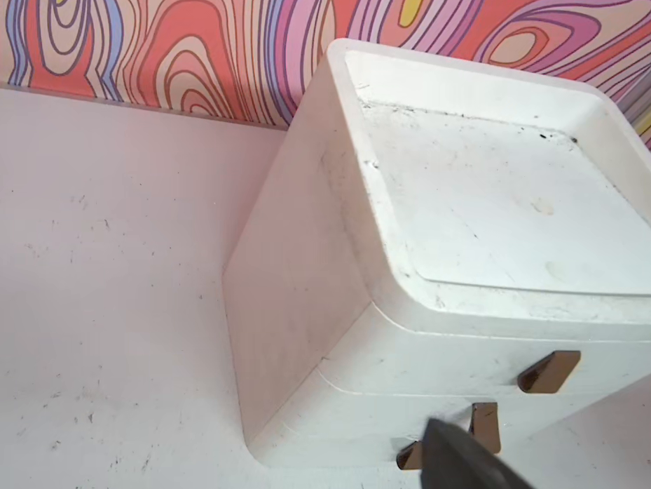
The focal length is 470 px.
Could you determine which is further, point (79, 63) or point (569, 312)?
point (79, 63)

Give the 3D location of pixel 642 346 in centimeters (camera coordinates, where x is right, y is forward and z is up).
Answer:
(18.7, 36.5, -5.5)

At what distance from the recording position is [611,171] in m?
0.46

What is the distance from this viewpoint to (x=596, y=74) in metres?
0.89

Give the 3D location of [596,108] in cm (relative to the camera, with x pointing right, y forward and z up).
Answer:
(22.1, 46.7, 11.2)

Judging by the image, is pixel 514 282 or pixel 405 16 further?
pixel 405 16

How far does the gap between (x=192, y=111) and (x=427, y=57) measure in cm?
42.3

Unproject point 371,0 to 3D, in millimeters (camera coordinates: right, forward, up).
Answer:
(62, 666, 320)

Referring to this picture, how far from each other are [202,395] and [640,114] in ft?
2.86

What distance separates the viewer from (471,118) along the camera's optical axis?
0.43 m

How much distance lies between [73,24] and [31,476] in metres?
0.50

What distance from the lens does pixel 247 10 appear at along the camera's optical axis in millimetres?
612

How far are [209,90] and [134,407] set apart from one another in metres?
0.45

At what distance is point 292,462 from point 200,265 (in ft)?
0.67

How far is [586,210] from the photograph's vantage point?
0.41 meters

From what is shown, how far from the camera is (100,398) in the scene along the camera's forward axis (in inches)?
15.43

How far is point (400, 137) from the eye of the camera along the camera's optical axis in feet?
1.21

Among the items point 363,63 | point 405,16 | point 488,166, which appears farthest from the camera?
point 405,16

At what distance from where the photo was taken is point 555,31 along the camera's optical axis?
80.2 cm

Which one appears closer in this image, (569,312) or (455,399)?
(569,312)

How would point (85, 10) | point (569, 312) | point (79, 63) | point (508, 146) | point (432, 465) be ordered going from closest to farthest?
point (432, 465), point (569, 312), point (508, 146), point (85, 10), point (79, 63)

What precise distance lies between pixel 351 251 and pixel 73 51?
20.17 inches

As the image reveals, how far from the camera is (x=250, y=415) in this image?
430 mm
